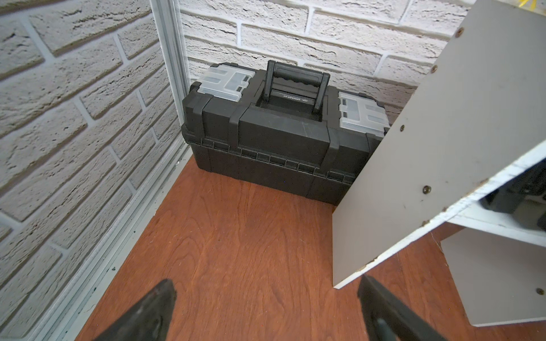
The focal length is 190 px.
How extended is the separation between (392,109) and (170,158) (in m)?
0.589

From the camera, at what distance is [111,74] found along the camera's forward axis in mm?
324

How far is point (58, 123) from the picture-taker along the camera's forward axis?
0.265m

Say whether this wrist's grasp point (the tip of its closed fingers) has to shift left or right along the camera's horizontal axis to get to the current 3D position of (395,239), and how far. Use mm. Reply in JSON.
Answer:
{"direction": "right", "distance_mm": 138}

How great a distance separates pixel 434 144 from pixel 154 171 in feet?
1.811

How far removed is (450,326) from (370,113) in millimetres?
379

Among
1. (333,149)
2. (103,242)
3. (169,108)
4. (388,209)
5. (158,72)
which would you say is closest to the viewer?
(388,209)

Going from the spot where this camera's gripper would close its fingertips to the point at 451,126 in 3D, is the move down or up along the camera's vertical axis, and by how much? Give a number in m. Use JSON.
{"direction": "up", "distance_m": 0.090}

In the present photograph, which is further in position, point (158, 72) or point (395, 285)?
point (158, 72)

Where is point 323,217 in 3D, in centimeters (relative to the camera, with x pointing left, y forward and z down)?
(-12.2, 43.4, 9.4)

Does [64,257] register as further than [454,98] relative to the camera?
Yes

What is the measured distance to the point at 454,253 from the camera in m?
0.390

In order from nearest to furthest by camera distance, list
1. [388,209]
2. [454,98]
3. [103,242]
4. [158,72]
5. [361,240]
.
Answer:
[454,98]
[388,209]
[361,240]
[103,242]
[158,72]

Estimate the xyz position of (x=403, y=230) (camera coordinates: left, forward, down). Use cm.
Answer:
(-13.9, 20.0, 5.6)

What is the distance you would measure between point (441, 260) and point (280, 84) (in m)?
0.482

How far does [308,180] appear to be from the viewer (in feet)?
1.326

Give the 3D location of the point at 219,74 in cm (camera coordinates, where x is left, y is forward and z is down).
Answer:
(10.3, 39.5, -19.1)

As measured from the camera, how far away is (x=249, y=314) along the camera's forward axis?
1.011 feet

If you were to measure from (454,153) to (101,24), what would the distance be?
476 millimetres

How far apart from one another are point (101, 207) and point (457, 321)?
2.237 feet

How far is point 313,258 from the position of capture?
375 mm

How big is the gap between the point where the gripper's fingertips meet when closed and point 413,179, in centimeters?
19.2

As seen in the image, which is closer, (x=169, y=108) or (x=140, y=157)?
(x=140, y=157)

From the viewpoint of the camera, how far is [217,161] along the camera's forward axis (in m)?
0.428

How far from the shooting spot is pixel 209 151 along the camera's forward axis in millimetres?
407

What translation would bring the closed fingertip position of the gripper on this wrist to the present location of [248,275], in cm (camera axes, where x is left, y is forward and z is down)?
(3.8, 24.8, 12.1)

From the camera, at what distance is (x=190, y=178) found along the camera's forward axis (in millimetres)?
452
